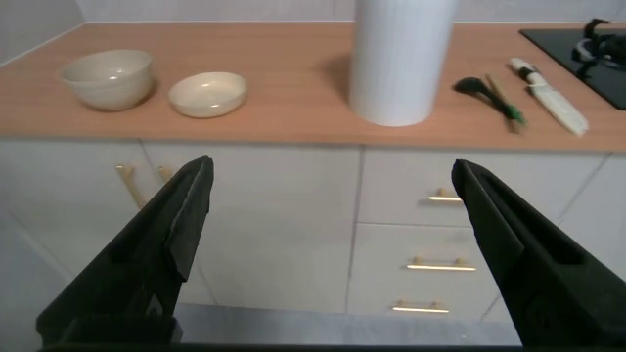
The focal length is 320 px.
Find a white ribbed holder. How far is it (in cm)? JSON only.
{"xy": [399, 59], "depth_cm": 43.1}
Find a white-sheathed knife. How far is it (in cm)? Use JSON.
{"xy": [547, 93], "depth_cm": 56.1}
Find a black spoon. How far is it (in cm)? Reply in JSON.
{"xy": [473, 87], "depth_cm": 57.1}
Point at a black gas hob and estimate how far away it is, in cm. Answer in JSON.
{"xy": [597, 49], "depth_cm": 70.3}
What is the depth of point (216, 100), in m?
0.58
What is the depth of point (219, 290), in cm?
94.1
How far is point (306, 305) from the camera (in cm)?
96.1
